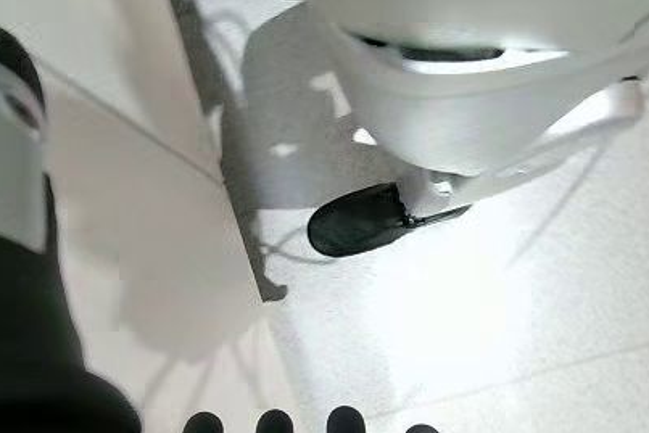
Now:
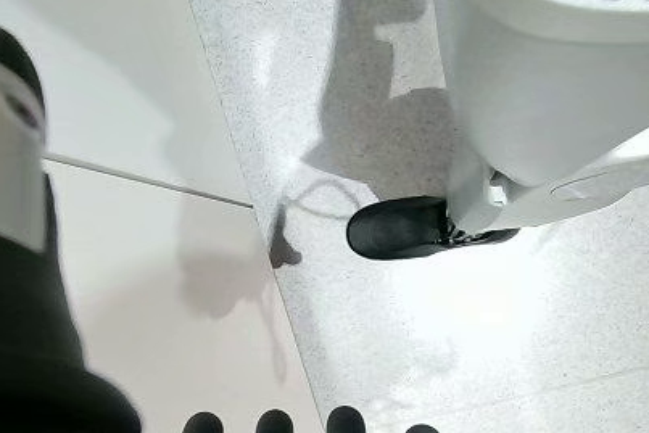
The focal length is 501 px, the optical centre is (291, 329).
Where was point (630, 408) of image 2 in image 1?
[610, 392]
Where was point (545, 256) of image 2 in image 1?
[519, 240]
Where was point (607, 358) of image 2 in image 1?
[586, 342]
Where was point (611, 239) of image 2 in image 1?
[583, 222]
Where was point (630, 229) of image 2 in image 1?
[601, 212]
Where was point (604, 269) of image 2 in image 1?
[578, 252]
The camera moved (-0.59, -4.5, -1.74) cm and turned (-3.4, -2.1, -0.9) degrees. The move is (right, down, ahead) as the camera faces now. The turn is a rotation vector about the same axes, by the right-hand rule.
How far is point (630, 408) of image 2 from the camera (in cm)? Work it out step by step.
In image 1: (610, 392)
Lens distortion: too large to triangulate
Estimated depth ≈ 57.2 cm
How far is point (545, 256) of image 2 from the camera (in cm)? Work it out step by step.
In image 1: (519, 240)
Lens distortion: small
With the camera's turn undone = (519, 240) rotated by (3.4, 2.1, 0.9) degrees = (546, 211)
Disparity in y = 211 − 256 = -45 px
Pixels from centre = 211 − 329 = -118 px
Depth = (focal length × move down − pixels from centre × move ahead) / disparity = (501 × (-4.5) − (-118) × (-1.74)) / (-45) = (-2254.5 − 205.32) / (-45) = -2459.82 / (-45) = 54.7 cm
